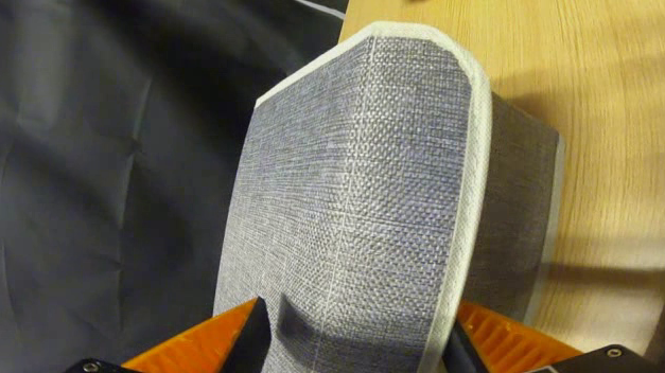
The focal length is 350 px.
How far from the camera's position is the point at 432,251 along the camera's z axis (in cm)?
11.3

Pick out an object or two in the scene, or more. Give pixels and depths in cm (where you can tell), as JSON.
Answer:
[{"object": "storage box", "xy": [523, 208], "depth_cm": 18.8}, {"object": "grey fabric lid", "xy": [364, 208], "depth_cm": 12.4}, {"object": "tabletop", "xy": [645, 49]}]

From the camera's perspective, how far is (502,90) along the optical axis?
28.4 cm

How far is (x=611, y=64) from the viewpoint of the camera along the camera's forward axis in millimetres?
186

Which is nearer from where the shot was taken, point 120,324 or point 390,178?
point 390,178

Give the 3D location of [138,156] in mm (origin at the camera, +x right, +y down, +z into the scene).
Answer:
(-472, -74, 751)

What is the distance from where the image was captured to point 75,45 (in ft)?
2.100

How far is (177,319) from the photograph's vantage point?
80.2 centimetres

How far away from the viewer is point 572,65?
21.9cm

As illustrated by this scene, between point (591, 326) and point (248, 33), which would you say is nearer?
point (591, 326)

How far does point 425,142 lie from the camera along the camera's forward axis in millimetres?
117

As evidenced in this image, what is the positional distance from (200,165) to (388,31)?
769 mm

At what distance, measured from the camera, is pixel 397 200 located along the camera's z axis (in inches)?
4.70

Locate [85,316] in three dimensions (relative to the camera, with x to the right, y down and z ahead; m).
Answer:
(-0.664, 0.418, 0.698)

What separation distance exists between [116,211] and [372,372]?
2.708 ft

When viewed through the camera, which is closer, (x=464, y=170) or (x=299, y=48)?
(x=464, y=170)

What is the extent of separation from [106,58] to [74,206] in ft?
1.401

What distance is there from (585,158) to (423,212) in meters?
0.182
